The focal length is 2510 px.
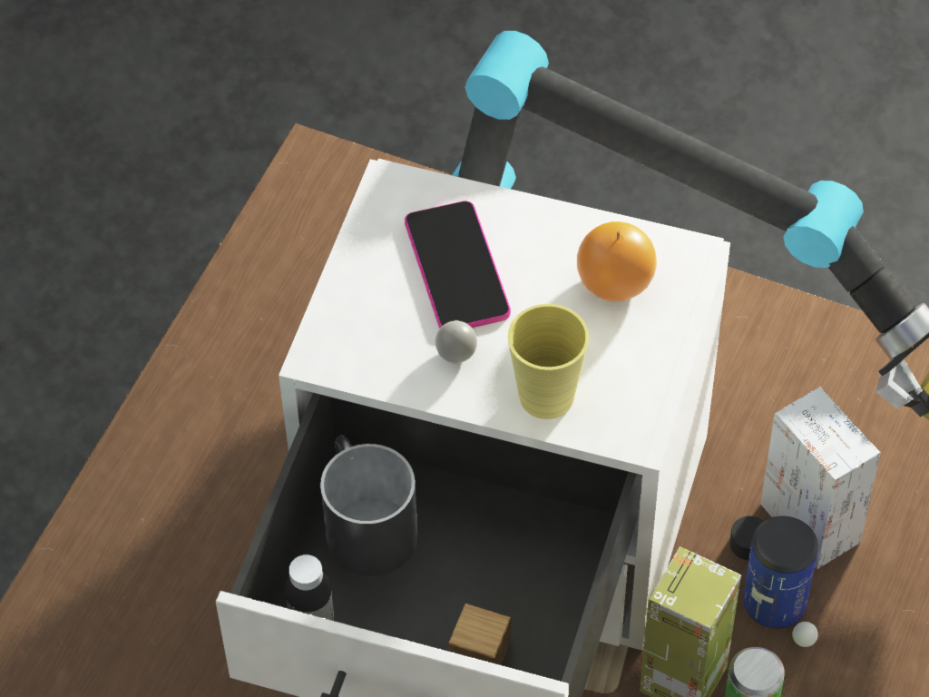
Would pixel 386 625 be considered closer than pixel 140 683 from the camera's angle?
Yes

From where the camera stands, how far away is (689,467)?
261.6cm

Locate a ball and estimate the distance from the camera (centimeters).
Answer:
[805,633], 256.2 centimeters

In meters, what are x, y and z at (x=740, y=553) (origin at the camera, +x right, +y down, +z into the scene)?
(0.290, 0.214, 2.634)

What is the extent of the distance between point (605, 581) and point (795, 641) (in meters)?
0.346

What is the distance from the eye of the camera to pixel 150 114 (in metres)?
4.230

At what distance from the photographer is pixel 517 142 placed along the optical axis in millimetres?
4185

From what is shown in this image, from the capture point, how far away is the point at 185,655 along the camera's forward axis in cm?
258.4

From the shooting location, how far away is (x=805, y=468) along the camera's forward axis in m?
2.539

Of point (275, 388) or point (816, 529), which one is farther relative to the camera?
point (275, 388)

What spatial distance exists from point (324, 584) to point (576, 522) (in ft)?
0.914

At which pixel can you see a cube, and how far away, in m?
(481,634), 2.335 m

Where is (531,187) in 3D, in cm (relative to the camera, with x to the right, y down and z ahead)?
(11.0, -26.5, 413.0)

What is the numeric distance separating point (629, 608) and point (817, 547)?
21.2 cm

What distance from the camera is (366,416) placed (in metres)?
2.455

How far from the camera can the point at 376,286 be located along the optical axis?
7.955 ft

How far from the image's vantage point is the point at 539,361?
2.344 meters

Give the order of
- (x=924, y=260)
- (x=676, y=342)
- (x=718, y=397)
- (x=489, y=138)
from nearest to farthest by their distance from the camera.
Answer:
1. (x=676, y=342)
2. (x=489, y=138)
3. (x=718, y=397)
4. (x=924, y=260)

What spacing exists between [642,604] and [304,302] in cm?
58.0
